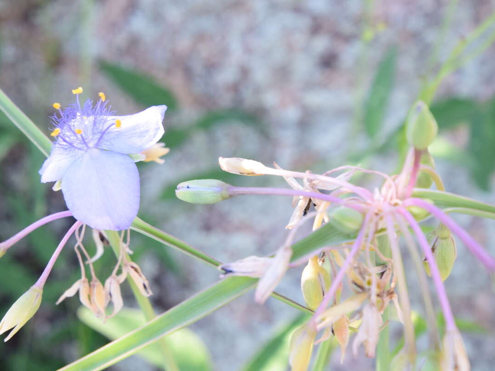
Input: Say which is more distant from the camera: the purple stem at <291, 193> or the pale purple flower.
Output: the pale purple flower
Input: Measure longest side of the purple stem at <291, 193>. (Unit: centimetres) Spell it out.
Output: two centimetres
